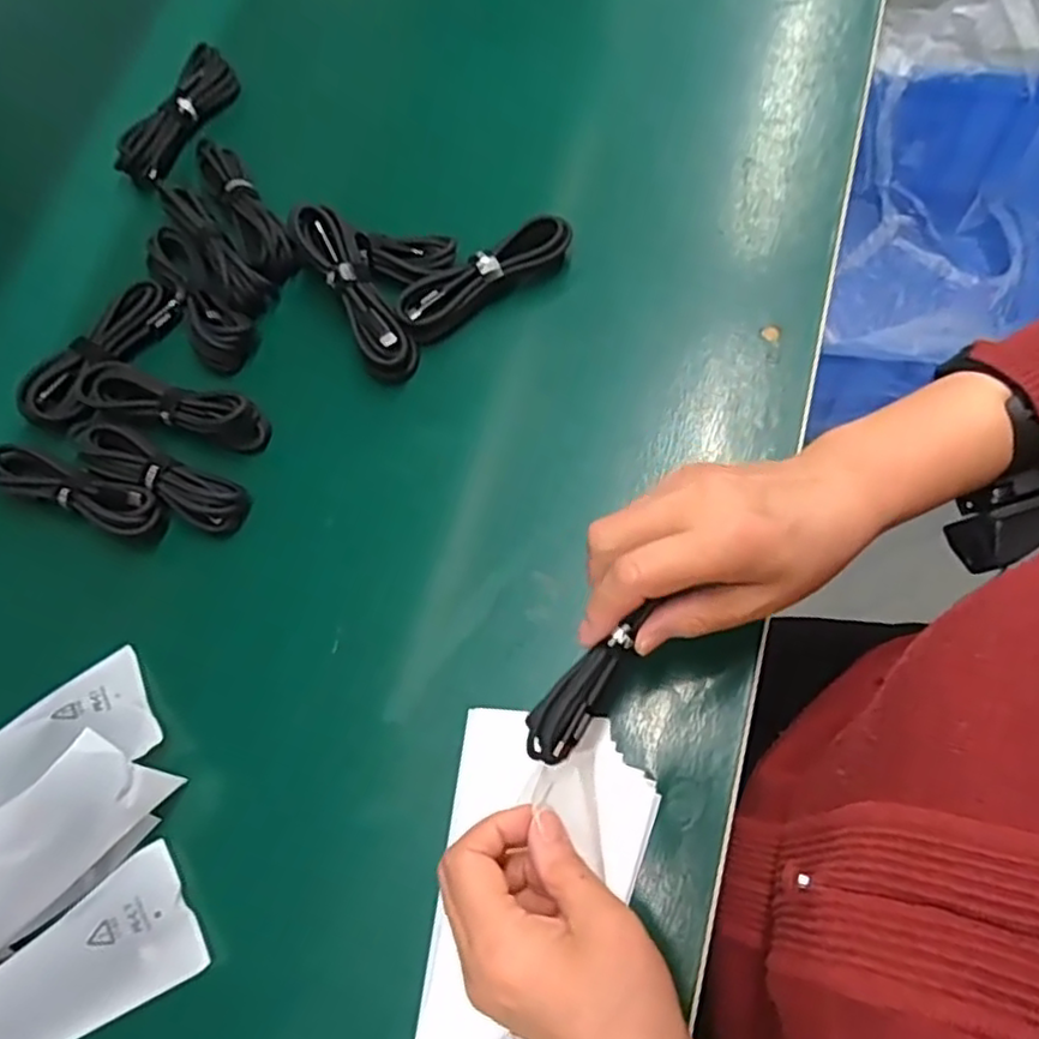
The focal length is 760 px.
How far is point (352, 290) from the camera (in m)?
0.43
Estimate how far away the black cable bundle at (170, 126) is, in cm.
51.7
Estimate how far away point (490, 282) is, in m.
0.44
